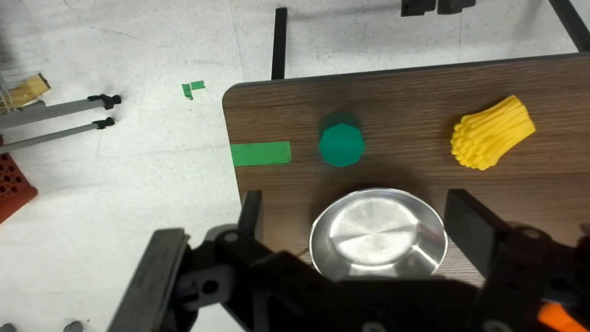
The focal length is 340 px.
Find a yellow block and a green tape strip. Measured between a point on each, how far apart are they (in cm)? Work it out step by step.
Yellow block: at (492, 133), depth ~ 28.2 cm
Green tape strip: at (261, 153), depth ~ 34.4 cm
Offset in the image plane ~ 20.0 cm
Depth offset = 34.4 - 28.2 = 6.2 cm
Straight-line distance = sqrt(offset in the image plane**2 + depth offset**2) = sqrt(20.0**2 + 6.2**2) = 20.9 cm
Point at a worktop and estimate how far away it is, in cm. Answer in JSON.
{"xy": [406, 120], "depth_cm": 31.5}
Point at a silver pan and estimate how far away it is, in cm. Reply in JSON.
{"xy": [378, 231], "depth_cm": 35.8}
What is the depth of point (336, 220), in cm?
35.7
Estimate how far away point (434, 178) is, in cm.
33.7
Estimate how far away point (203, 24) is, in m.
0.96
